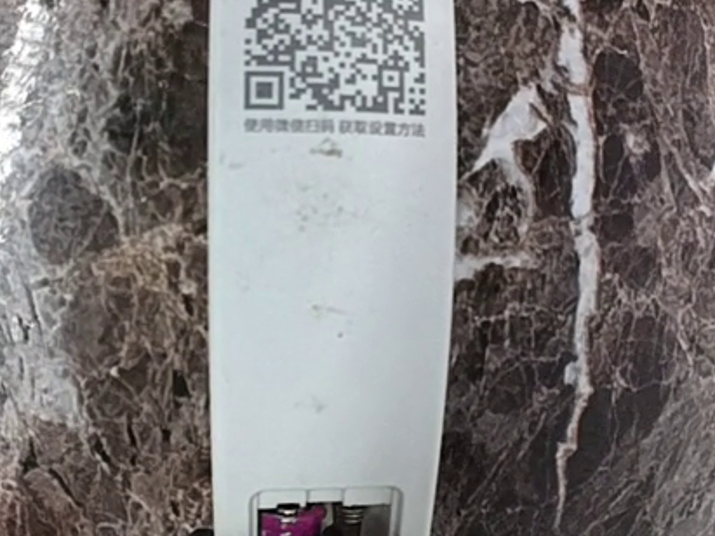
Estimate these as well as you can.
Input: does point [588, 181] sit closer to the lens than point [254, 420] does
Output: No
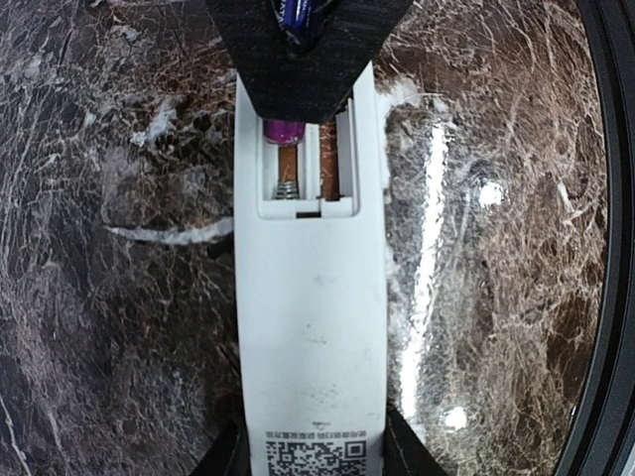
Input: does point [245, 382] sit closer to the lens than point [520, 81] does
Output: Yes
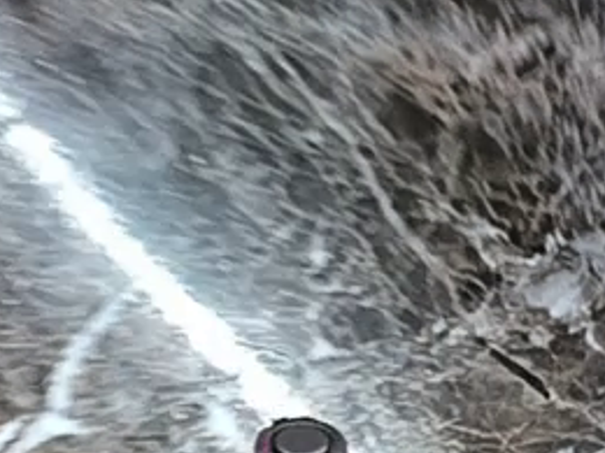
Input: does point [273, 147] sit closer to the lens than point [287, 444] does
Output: No
